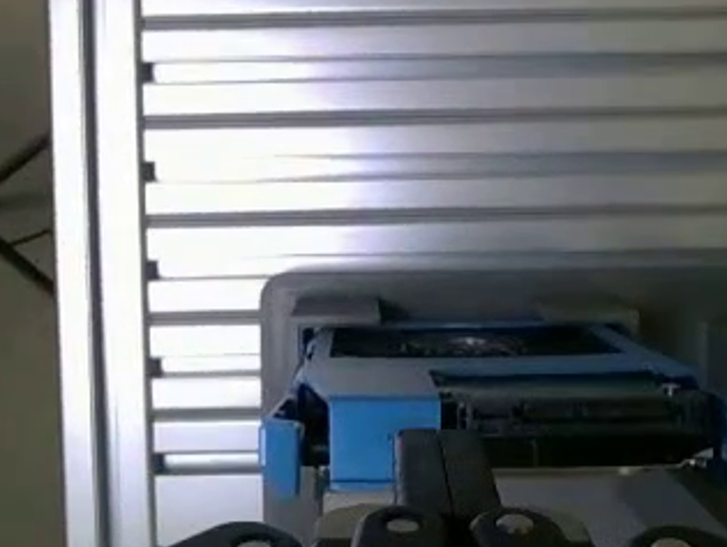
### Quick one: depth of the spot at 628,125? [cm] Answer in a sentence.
The camera is 36.6 cm from the spot at 628,125.

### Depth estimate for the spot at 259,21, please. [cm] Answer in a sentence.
The spot at 259,21 sits about 36.2 cm away.

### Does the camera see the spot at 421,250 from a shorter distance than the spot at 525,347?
No.

